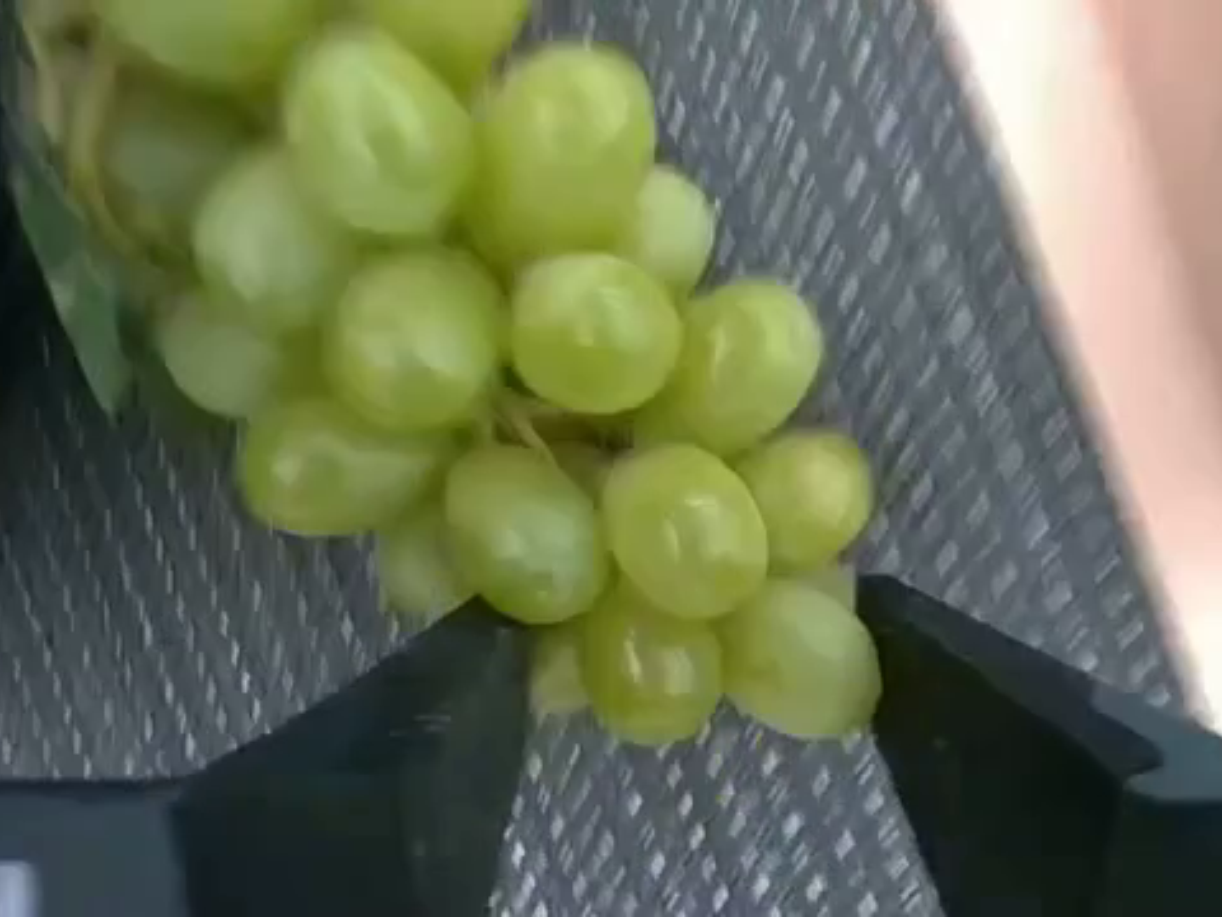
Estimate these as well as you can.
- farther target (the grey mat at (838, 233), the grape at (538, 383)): The grey mat.
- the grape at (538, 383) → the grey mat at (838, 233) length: 6cm.
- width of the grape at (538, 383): 2cm.
